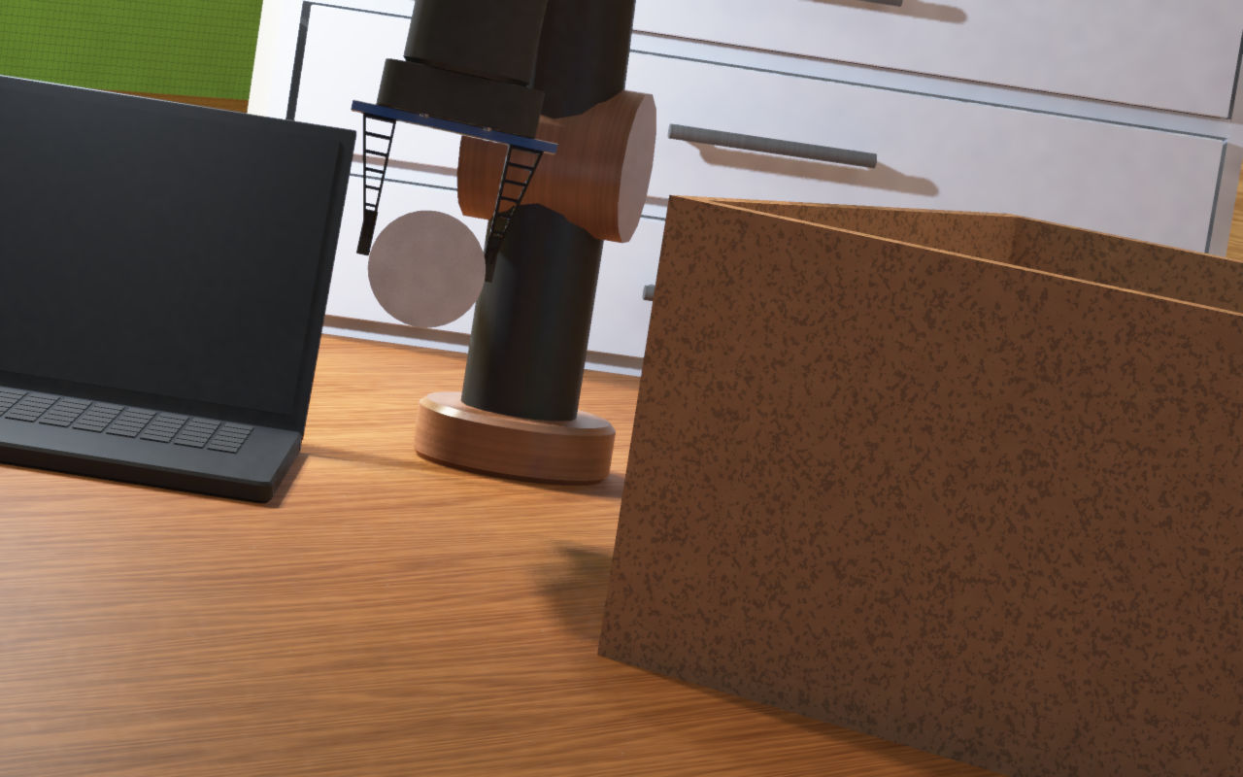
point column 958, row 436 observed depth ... 6 feet.
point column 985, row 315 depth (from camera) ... 6 feet.
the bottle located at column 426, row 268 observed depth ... 7 feet.
